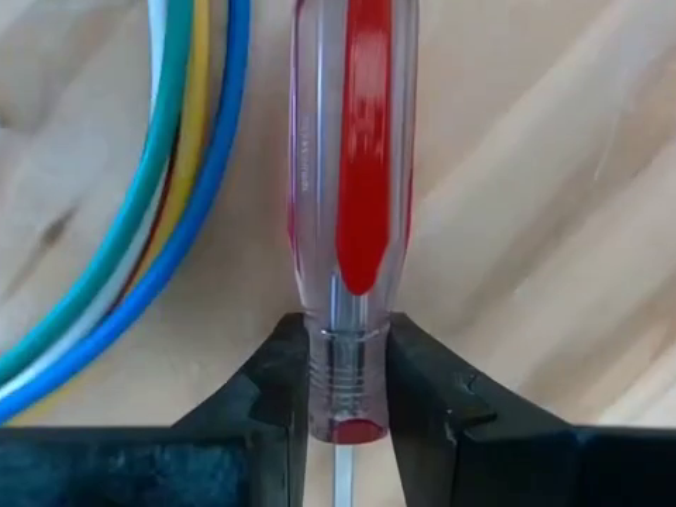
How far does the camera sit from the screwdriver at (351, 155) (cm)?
7.8 centimetres
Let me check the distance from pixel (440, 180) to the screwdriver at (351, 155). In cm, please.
4.0 centimetres
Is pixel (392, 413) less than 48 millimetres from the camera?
No
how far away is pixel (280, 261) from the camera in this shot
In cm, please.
10.7 centimetres
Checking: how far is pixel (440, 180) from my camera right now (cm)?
11.2 centimetres
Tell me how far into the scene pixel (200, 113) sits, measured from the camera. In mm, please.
89 millimetres
